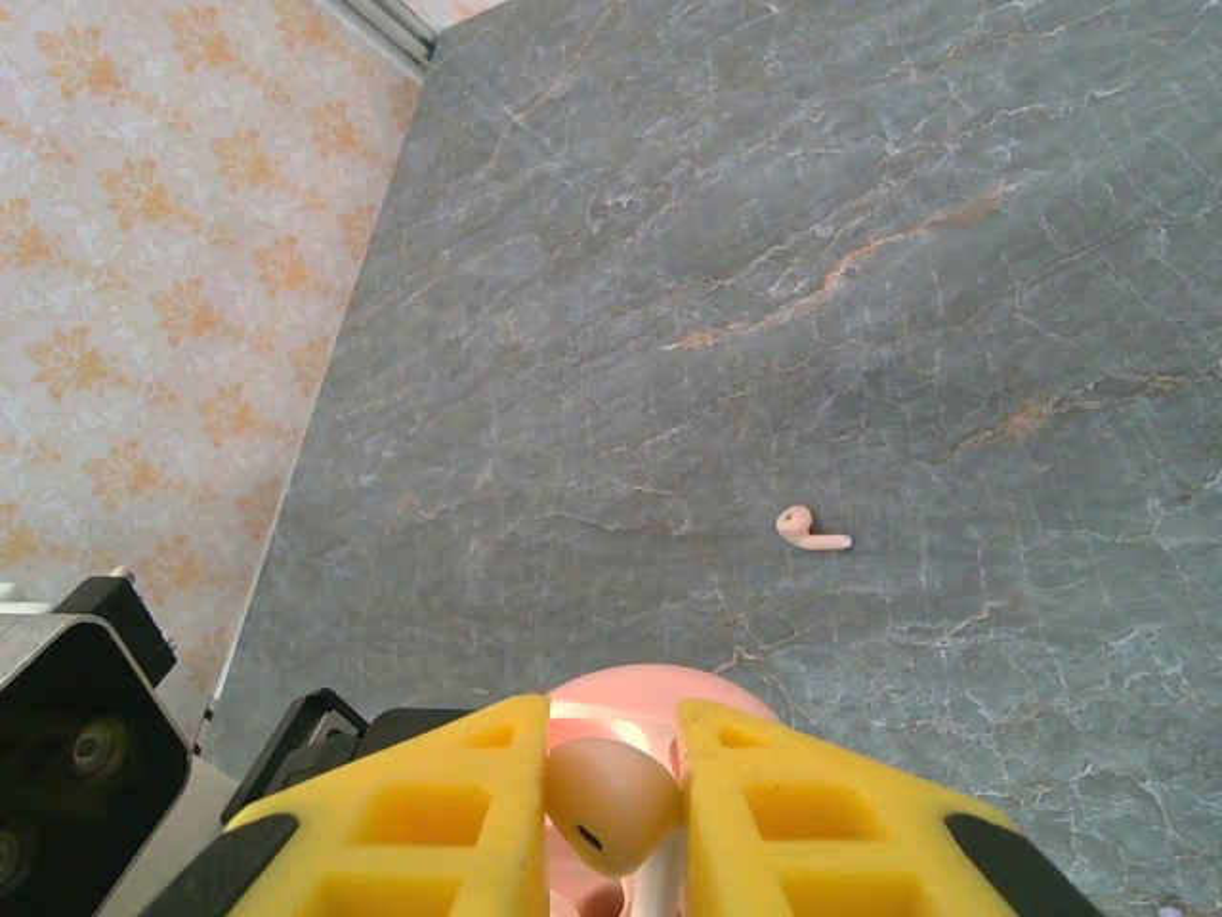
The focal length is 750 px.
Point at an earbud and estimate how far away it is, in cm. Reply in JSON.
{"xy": [608, 799], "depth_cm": 8.8}
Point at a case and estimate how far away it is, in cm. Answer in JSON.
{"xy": [640, 690], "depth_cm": 11.7}
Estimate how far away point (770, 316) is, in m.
0.372
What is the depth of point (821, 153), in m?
0.381
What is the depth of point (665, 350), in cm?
40.9
